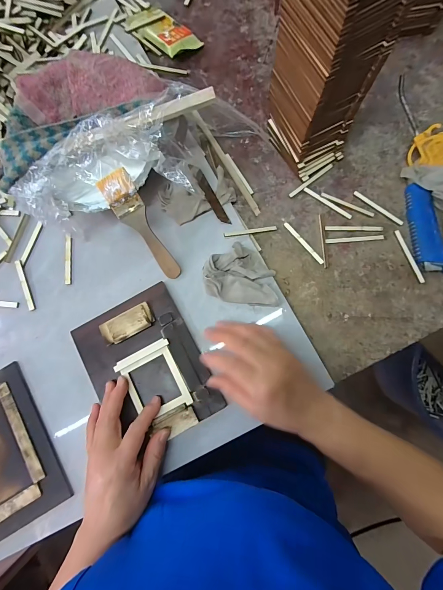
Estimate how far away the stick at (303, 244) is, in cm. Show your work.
Edges: (284, 222), (323, 264)
Real size parallel to the image plane ≈ 8.3 cm
Size in pixels = √((323 − 284)² + (264 − 222)²) = 57 px
Focal length ≈ 270 px
Depth = focal length × real size / size in pixels = 270 × 8.3 / 57 = 39.3 cm
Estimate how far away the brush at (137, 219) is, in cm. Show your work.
Edges: (108, 174), (175, 278)
Real size parallel to the image plane ≈ 16.3 cm
Size in pixels = √((175 − 108)² + (278 − 174)²) = 124 px
Depth = focal length × real size / size in pixels = 270 × 16.3 / 124 = 35.5 cm
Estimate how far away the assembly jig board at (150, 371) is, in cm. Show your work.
Edges: (136, 295), (202, 420)
Real size parallel to the image plane ≈ 18.7 cm
Size in pixels = √((202 − 136)² + (420 − 295)²) = 141 px
Depth = focal length × real size / size in pixels = 270 × 18.7 / 141 = 35.8 cm
